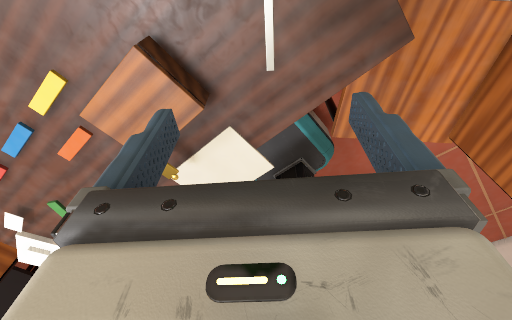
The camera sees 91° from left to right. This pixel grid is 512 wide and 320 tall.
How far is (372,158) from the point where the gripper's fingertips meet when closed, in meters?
0.071

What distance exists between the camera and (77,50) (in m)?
0.449

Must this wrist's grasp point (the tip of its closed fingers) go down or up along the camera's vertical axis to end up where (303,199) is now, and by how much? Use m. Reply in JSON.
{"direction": "down", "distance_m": 0.040}

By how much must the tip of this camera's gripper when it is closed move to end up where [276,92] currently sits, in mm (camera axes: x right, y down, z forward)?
(36, -102, 328)

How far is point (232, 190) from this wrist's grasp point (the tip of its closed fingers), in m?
0.093

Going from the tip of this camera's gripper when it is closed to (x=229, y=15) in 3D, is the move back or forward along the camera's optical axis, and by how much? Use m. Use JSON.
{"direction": "forward", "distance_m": 0.248}

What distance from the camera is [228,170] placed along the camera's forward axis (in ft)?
2.001

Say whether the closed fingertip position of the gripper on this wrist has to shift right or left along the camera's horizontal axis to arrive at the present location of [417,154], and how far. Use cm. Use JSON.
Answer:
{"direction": "right", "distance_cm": 6.1}

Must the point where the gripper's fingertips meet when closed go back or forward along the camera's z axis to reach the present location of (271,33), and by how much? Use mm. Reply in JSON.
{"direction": "forward", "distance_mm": 261}

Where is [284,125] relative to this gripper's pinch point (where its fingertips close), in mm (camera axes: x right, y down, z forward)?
(57, -44, 374)

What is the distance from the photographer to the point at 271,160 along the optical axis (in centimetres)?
122.3

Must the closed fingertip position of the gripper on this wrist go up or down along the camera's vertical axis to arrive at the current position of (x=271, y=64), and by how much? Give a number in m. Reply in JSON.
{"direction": "up", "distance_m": 0.142}

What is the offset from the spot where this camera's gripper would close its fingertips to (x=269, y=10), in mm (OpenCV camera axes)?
(18, -208, 240)

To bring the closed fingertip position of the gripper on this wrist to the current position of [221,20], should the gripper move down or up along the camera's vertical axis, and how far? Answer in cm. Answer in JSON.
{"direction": "up", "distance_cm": 19.9}

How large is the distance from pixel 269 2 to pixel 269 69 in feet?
0.341

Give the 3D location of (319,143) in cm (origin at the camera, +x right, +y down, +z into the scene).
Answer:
(29.5, -7.7, 117.4)

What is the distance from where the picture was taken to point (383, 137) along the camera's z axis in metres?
0.113

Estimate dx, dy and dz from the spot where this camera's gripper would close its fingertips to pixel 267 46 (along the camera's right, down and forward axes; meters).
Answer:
(0.017, -0.166, 0.274)
